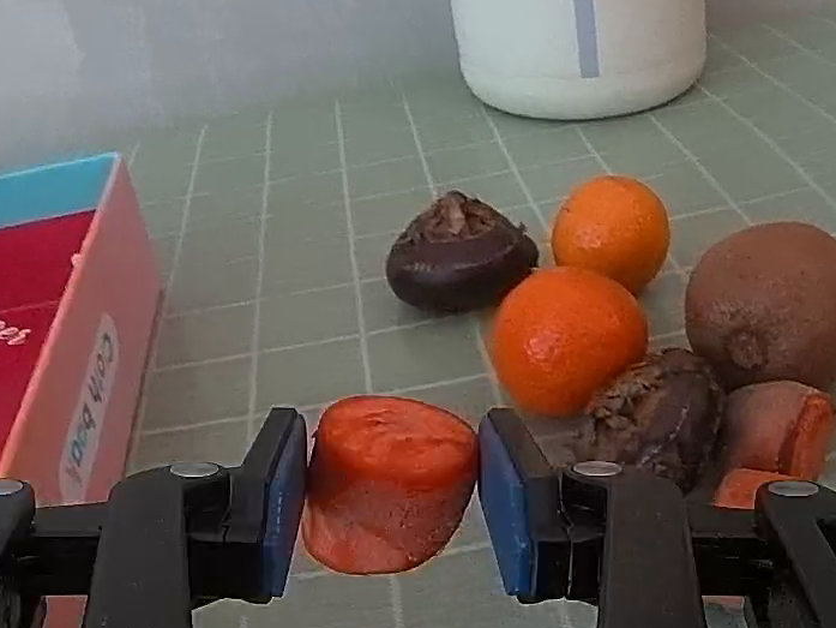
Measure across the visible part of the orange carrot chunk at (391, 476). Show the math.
Real size ≈ 2.7 cm
Opposite edges: (378, 574), (403, 399)
Apparent size = √((403 − 378)² + (574 − 399)²) = 177 px
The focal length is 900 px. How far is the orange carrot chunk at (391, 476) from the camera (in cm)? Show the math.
Depth = focal length × real size / apparent size = 900 × 2.7 / 177 = 13.7 cm
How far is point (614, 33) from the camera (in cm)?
38.8
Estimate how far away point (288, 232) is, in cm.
36.5
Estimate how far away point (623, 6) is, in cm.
38.4
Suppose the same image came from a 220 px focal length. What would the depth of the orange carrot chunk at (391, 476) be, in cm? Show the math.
Depth = focal length × real size / apparent size = 220 × 2.7 / 177 = 3.4 cm
